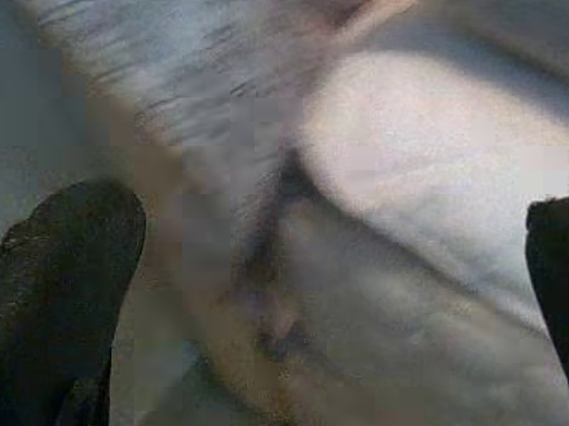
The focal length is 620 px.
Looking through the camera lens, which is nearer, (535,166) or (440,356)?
(535,166)

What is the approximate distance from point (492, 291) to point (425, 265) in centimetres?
3.9

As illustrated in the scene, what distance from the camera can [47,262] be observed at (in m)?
0.072

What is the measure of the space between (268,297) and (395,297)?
12.9 cm

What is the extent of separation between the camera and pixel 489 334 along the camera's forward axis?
1.160 ft

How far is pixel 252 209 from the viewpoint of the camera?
0.379 meters

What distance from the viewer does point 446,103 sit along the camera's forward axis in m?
0.348

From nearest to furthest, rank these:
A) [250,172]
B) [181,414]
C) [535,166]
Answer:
[535,166] < [250,172] < [181,414]

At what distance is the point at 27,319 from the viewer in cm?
6.5

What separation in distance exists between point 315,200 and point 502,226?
110mm

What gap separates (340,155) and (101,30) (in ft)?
0.501

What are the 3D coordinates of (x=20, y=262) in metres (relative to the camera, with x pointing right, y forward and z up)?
(-0.031, 0.071, -0.006)

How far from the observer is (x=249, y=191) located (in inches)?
14.65

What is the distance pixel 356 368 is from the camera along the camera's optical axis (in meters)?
0.477

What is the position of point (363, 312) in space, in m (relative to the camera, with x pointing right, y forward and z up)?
(0.052, 0.409, -0.065)

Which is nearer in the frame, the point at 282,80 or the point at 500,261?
the point at 500,261

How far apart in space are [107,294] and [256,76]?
1.015 feet

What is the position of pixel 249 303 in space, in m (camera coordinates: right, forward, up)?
(-0.029, 0.509, -0.073)

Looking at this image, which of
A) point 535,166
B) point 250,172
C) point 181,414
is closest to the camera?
point 535,166

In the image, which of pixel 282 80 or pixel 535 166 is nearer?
pixel 535 166

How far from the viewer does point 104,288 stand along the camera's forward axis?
0.084m

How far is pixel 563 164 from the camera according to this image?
12.47 inches

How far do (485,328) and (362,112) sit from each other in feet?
0.472
